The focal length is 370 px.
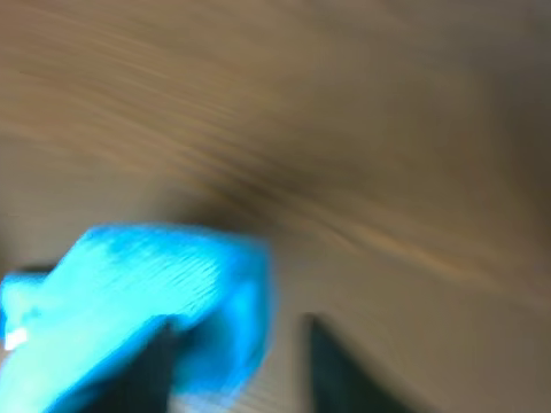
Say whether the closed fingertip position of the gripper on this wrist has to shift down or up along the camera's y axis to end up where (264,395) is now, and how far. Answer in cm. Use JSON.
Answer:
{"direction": "down", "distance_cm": 13.0}

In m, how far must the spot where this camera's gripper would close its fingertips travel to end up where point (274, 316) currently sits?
0.245

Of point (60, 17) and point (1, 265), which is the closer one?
point (1, 265)

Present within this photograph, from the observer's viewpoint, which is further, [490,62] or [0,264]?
[490,62]

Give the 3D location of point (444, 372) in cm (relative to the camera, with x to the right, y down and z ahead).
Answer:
(14.2, 14.1, 33.1)

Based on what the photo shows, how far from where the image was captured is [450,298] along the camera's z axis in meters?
0.338

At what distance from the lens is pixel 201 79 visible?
13.90 inches

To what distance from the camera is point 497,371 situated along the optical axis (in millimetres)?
332

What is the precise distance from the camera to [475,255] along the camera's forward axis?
343 millimetres

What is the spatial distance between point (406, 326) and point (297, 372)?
0.102 metres

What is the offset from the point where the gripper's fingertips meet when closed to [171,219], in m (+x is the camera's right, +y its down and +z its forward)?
(-0.086, -0.022, 0.244)

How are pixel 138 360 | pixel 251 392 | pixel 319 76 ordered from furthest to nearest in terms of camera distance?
pixel 319 76 → pixel 251 392 → pixel 138 360

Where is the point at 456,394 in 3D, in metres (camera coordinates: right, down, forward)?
(0.151, 0.158, 0.329)

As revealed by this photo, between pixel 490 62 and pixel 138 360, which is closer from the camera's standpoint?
pixel 138 360

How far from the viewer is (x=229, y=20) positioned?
360 mm

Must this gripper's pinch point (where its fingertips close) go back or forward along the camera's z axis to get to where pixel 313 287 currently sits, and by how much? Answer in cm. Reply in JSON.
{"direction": "forward", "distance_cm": 24.1}

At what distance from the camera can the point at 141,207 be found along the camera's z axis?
1.111ft

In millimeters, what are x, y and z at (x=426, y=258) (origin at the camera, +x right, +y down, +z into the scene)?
(131, 46, 341)

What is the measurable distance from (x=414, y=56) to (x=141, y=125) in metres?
0.266

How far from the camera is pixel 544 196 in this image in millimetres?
350

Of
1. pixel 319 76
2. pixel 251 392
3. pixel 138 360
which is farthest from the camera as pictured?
pixel 319 76

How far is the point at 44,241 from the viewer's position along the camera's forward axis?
333 millimetres

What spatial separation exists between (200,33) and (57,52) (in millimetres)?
146

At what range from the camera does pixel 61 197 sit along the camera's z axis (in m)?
0.337

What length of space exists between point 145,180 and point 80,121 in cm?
9.0

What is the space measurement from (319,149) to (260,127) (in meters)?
0.059

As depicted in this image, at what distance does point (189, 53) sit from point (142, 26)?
5.7cm
